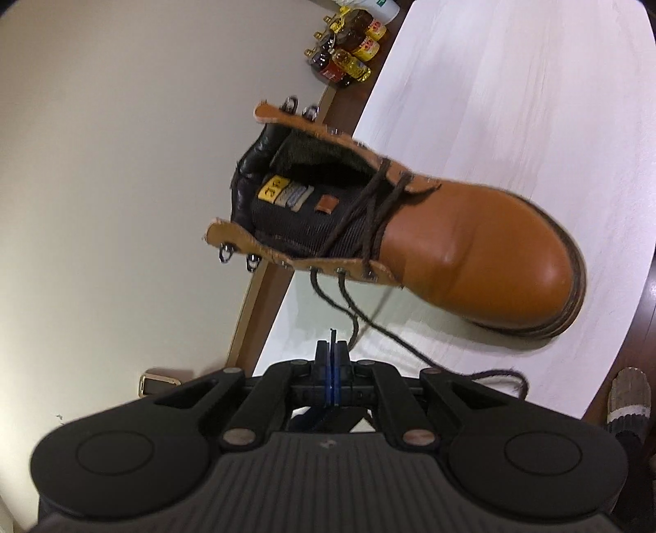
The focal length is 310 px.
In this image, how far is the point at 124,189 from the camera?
1339 mm

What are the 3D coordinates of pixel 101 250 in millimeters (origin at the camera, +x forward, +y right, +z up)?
(1363, -1306, 168)

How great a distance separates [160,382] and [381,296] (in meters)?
2.04

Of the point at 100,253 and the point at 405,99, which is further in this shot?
the point at 100,253

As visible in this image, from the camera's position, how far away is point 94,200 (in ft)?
4.10

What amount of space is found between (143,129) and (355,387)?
1796mm

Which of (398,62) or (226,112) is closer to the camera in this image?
(398,62)

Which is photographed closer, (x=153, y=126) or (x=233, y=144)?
(x=153, y=126)

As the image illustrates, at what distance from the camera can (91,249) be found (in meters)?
1.32

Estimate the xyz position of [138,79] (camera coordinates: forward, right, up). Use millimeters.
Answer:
(1142, -1059, 1108)

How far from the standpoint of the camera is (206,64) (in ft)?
4.33

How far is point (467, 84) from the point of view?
1.009ft

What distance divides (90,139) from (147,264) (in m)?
0.83

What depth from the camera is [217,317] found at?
6.416 ft

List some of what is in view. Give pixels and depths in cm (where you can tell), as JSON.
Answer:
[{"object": "white table", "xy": [512, 102], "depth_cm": 25.7}, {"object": "tan boot", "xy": [471, 245]}]

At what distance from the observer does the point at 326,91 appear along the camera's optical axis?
1.79 metres

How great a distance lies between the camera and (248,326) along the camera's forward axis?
2112 millimetres

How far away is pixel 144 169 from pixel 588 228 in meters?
1.82
